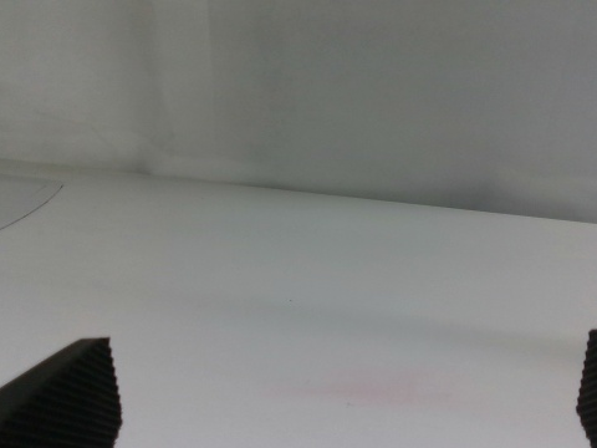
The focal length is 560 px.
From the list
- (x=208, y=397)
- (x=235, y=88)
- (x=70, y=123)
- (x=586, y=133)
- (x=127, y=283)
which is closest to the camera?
(x=208, y=397)

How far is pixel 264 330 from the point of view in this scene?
41.4cm

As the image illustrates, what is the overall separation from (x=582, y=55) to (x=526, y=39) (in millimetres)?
51

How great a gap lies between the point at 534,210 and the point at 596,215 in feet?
0.20

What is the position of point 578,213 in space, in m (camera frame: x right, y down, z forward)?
(0.287, -0.011, 0.566)

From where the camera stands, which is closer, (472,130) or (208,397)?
(208,397)

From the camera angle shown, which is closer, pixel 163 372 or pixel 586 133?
pixel 163 372

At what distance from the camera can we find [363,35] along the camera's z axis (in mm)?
522

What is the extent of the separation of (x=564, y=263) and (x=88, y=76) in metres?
0.51

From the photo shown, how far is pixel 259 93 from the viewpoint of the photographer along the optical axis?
0.57 meters

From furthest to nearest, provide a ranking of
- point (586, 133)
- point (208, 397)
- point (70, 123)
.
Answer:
point (70, 123) > point (586, 133) > point (208, 397)

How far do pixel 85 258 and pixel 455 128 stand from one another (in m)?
0.37

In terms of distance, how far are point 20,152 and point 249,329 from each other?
1.417 ft

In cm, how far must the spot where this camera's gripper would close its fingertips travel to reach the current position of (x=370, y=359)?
27.6

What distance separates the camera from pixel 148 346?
0.40 metres

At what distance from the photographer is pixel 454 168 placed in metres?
0.57

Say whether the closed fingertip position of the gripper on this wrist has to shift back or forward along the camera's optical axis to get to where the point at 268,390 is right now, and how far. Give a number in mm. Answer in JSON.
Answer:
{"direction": "forward", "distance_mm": 244}

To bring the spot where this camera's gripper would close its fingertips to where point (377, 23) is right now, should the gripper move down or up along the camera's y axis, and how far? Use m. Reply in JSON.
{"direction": "up", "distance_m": 0.216}

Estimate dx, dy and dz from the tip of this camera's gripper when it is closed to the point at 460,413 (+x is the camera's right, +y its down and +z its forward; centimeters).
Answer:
(8.7, 8.4, 22.3)

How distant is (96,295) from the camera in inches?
17.84

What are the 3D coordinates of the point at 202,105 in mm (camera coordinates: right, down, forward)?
(-101, -125, 597)

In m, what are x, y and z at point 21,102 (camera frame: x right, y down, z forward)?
(-0.312, -0.137, 0.653)

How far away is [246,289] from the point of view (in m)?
0.46

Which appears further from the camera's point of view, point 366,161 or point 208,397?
point 366,161

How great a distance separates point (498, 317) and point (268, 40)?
1.084ft

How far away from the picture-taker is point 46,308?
0.44 meters

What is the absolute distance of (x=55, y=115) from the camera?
2.134 ft
